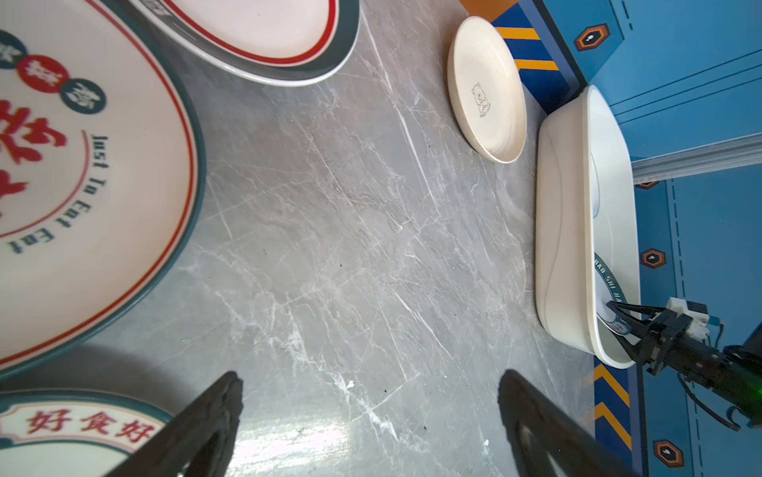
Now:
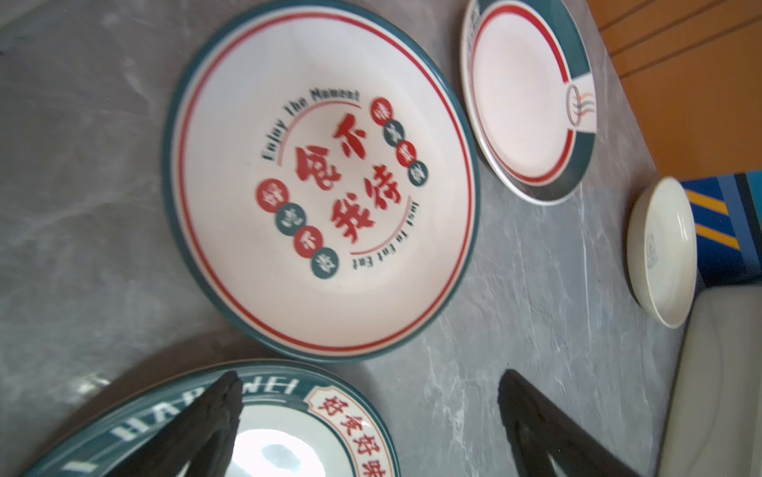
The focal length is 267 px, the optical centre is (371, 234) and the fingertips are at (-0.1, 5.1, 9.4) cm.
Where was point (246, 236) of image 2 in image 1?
out of view
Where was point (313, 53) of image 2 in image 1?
out of view
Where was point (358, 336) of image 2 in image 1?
[56, 328]
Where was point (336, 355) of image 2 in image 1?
[17, 362]
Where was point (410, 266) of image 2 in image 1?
[126, 216]
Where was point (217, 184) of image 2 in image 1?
out of view
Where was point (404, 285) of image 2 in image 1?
[126, 242]
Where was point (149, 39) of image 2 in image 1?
out of view
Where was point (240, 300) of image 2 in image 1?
out of view
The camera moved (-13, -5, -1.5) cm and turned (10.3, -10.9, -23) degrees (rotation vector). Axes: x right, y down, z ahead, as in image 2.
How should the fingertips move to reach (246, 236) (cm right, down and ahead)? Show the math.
In image 1: out of view, so can't triangulate
Depth ≈ 15.2 cm
Right of the camera = (x - centre x) × depth / focal length = (246 - 371) × 15.2 / 267 = -7.1 cm
Down from the camera = (y - centre y) × depth / focal length = (236 - 234) × 15.2 / 267 = 0.1 cm
Offset = (right, down, depth) - fingertips = (-7.1, 0.1, 15.2) - (-0.1, 5.1, 9.4) = (-7.0, -5.0, 5.8) cm
Between the fingers? no
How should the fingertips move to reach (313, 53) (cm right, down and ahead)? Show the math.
In image 1: out of view, so can't triangulate
Depth ≈ 16.2 cm
Right of the camera ≈ -3.5 cm
Down from the camera ≈ -10.3 cm
Offset = (right, down, depth) - fingertips = (-3.5, -10.3, 16.2) - (-0.1, 5.1, 9.4) = (-3.4, -15.4, 6.8) cm
Between the fingers? no
